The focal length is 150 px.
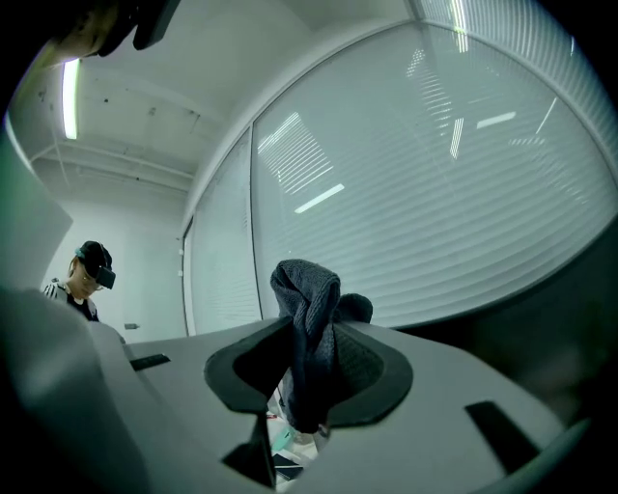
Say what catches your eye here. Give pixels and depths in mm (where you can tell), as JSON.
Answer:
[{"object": "cloth", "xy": [306, 334], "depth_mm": 90}, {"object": "monitor", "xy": [570, 328]}]

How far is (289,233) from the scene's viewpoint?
495 mm

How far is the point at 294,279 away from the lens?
105 mm

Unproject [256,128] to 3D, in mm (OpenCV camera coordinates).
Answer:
(-368, -825, 839)

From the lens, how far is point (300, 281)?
0.102 metres

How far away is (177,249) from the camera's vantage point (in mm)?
2104

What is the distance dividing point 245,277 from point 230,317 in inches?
11.51

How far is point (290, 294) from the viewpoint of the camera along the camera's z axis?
0.105m

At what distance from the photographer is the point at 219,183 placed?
1078mm

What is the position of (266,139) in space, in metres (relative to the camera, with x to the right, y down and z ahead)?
(-0.236, -0.605, 0.710)

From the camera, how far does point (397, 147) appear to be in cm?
30.6

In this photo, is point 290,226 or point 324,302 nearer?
point 324,302

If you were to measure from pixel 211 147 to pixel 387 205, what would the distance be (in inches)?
100.89

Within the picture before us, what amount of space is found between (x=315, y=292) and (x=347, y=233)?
0.979ft

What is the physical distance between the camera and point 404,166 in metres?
0.294

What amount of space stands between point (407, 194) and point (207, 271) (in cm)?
127.6

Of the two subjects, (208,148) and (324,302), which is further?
(208,148)

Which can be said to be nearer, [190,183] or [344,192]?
[344,192]
